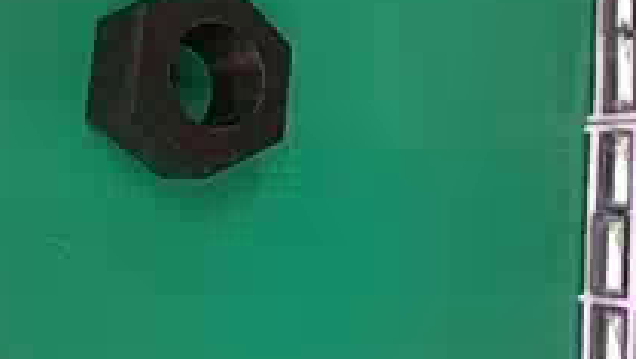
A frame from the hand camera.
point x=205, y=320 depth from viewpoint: 37 cm.
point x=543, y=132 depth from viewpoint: 58 cm.
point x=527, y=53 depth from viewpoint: 56 cm.
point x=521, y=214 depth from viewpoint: 56 cm.
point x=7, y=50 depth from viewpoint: 30 cm.
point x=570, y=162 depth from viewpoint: 60 cm.
